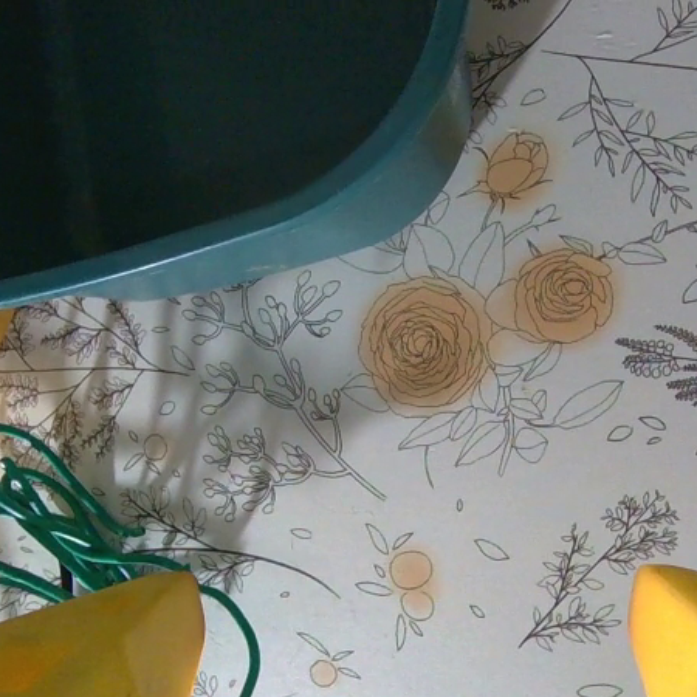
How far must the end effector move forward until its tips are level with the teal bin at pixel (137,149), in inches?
5.7 inches.
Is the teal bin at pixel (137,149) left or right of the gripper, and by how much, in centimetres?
Left 9.2 centimetres.
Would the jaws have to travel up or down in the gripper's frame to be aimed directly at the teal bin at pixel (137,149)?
Up.
